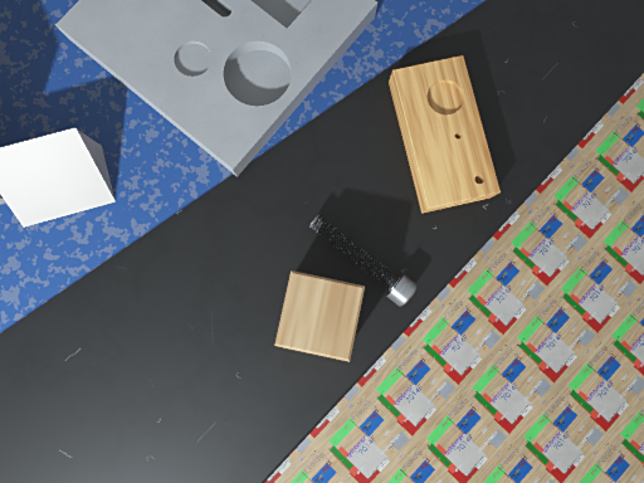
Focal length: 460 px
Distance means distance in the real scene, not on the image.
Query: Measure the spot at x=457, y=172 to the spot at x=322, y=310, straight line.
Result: 13cm
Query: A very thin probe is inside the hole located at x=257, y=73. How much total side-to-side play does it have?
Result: 5cm
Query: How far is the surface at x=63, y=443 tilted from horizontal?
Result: 0 degrees
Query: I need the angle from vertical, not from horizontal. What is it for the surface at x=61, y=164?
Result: 49 degrees
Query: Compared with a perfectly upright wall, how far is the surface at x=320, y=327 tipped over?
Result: 90 degrees
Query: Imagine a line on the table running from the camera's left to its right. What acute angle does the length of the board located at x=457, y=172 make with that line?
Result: 77 degrees
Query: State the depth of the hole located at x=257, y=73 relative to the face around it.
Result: 1cm
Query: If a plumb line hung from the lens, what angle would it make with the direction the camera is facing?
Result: 6 degrees
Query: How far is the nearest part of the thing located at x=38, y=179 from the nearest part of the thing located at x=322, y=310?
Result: 13cm
